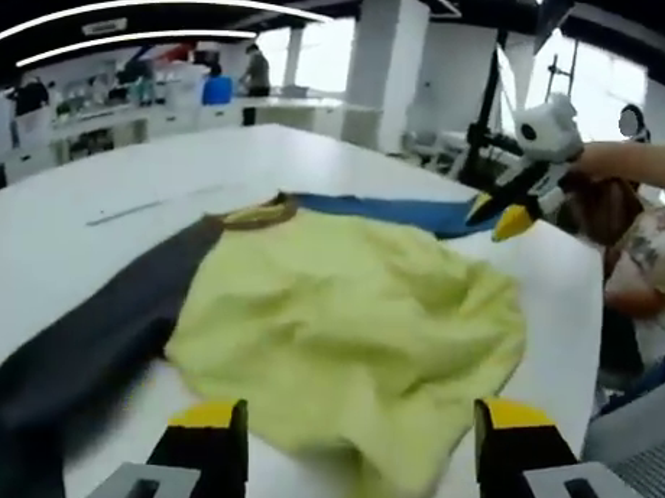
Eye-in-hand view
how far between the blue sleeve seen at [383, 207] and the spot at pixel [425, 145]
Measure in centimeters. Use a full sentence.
A string stretched from the blue sleeve seen at [383, 207] to the spot at pixel [425, 145] would measure 312.1 cm.

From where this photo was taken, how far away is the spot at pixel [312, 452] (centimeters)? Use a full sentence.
The spot at pixel [312, 452] lies at roughly 14.0 cm from the camera.

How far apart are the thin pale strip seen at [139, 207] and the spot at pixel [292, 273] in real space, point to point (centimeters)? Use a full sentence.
Between the thin pale strip seen at [139, 207] and the spot at pixel [292, 273], the distance is 29.1 cm.

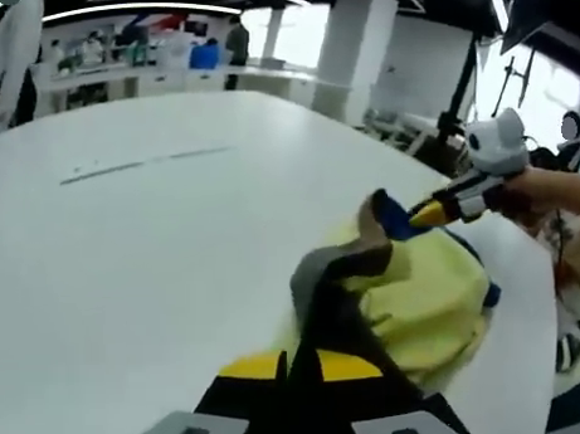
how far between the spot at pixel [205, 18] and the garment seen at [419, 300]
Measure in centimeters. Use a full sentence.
A string stretched from the spot at pixel [205, 18] to the garment seen at [419, 300] would measure 624.7 cm.

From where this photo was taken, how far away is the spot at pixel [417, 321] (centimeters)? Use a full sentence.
The spot at pixel [417, 321] lies at roughly 12.6 cm from the camera.

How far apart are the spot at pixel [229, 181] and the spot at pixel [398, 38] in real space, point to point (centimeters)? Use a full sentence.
Between the spot at pixel [229, 181] and the spot at pixel [398, 38], the distance is 505.4 cm.

